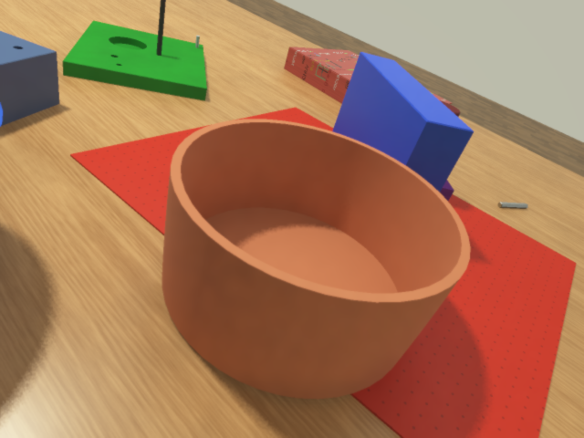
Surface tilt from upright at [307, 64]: 1°
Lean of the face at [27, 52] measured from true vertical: 90°
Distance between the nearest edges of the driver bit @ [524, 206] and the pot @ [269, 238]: 200 millimetres
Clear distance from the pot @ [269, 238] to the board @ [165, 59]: 188 millimetres
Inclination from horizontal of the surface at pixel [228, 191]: 88°
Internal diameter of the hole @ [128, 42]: 41 millimetres
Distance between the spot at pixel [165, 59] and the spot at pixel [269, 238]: 297 millimetres
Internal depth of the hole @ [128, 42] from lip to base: 8 millimetres
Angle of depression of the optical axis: 34°
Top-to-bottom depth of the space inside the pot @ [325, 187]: 64 millimetres
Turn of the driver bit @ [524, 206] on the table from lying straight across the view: 18°
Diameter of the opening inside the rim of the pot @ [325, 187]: 141 millimetres
